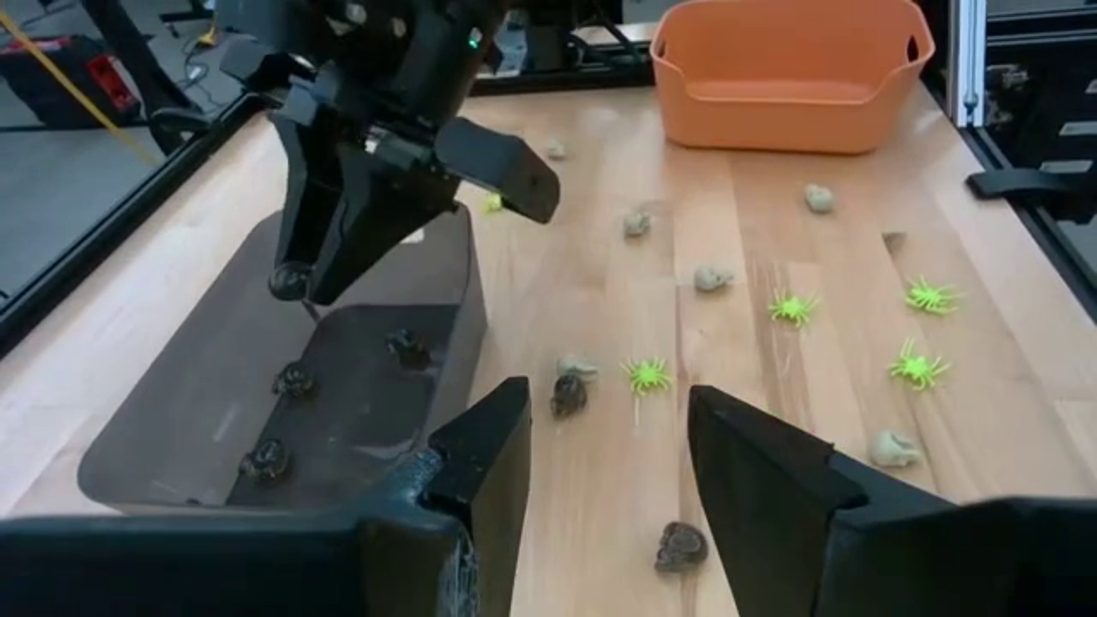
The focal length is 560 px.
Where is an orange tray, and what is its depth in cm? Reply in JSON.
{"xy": [785, 74], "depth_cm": 53.3}
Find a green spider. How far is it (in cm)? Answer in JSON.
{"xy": [916, 369], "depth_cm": 30.4}
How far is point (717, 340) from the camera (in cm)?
33.9
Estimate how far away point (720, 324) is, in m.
0.346
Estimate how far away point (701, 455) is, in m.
0.095
